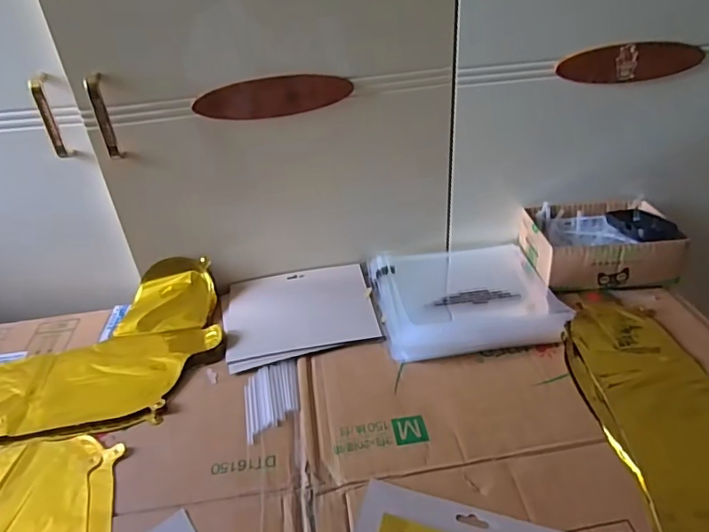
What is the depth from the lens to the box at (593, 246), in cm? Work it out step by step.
Edge pixels: (518, 245), (689, 240)
Actual span across the view: about 24.3 cm
Span in pixels = sqrt((689 - 518)^2 + (245 - 240)^2) = 171 px
Focal length: about 520 px
Depth = focal length * actual span / span in pixels = 520 * 24.3 / 171 = 73.9 cm
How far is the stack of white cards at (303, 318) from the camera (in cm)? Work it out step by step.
Edge pixels: (223, 329), (369, 293)
Actual span across the view: about 20.4 cm
Span in pixels = sqrt((369 - 223)^2 + (329 - 293)^2) = 150 px
Depth = focal length * actual span / span in pixels = 520 * 20.4 / 150 = 70.7 cm
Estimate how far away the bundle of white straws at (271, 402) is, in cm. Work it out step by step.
Edge pixels: (294, 360), (248, 444)
Actual span across the view: about 10.7 cm
Span in pixels = sqrt((294 - 248)^2 + (444 - 360)^2) = 96 px
Depth = focal length * actual span / span in pixels = 520 * 10.7 / 96 = 58.0 cm
